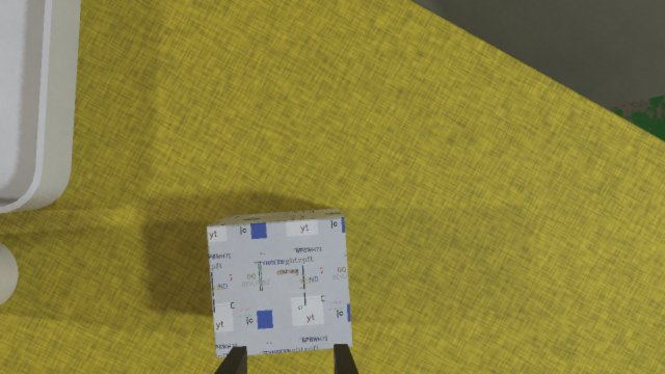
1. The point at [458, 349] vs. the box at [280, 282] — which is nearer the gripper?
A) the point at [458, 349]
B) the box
B)
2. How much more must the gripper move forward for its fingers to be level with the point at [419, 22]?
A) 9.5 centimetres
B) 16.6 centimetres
B)
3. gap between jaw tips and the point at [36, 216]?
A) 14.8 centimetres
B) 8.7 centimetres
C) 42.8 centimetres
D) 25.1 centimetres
D)
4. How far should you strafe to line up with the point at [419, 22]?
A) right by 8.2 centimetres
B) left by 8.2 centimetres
A)
